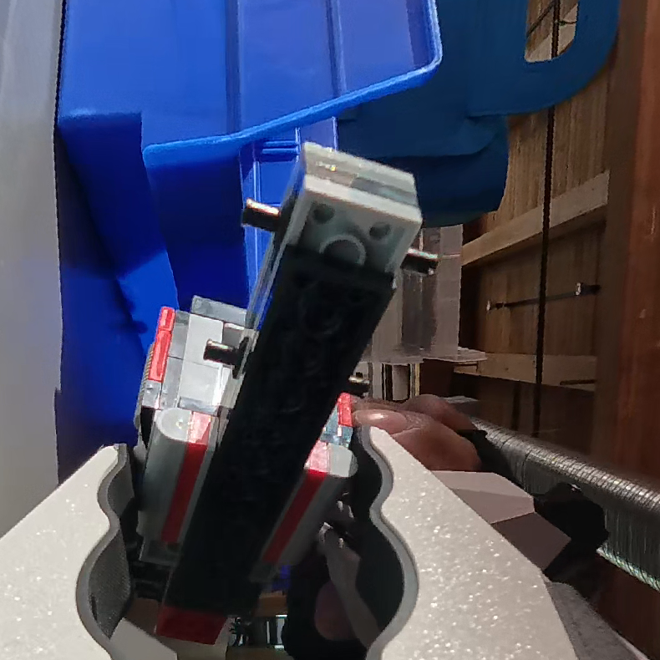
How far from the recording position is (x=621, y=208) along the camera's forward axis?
163.01 inches

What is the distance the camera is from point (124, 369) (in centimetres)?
25.9

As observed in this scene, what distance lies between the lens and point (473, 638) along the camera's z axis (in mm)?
79

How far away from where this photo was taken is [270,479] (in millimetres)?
120

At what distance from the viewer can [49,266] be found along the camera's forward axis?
0.180 meters

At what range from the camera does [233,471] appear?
119 mm

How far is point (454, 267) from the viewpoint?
1866 mm
